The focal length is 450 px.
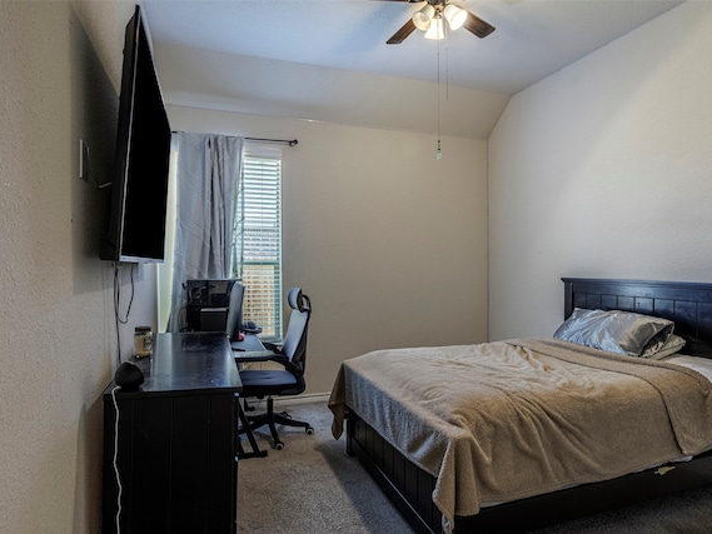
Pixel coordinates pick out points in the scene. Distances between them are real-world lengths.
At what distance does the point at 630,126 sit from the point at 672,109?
32cm

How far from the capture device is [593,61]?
352 cm

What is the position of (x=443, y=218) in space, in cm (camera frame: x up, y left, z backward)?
(51, -92, -471)

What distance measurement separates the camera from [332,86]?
13.2ft

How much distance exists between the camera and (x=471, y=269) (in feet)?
15.8

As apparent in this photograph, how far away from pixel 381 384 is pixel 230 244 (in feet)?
6.81

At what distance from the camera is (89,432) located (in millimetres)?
1465

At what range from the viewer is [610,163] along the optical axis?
339 cm

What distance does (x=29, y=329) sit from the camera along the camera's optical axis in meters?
1.01

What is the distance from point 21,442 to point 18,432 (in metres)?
0.03

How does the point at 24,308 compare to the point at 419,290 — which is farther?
the point at 419,290

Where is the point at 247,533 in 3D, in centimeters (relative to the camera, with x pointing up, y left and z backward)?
(-125, 51, -214)

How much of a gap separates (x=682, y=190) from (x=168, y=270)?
3.87 meters

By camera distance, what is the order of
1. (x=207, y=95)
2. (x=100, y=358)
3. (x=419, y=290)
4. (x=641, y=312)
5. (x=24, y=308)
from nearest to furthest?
(x=24, y=308) → (x=100, y=358) → (x=641, y=312) → (x=207, y=95) → (x=419, y=290)

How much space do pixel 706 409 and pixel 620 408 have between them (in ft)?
1.91

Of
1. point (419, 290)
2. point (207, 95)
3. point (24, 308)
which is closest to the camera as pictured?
point (24, 308)

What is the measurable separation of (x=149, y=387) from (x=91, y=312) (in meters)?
0.31

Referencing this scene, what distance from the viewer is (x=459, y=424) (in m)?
1.81

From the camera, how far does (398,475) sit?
7.37ft

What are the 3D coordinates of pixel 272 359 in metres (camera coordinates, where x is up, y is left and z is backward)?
(-0.61, 0.55, -3.01)

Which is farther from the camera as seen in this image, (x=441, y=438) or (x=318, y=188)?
(x=318, y=188)

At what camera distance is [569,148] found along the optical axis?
148 inches

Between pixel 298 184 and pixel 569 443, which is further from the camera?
pixel 298 184
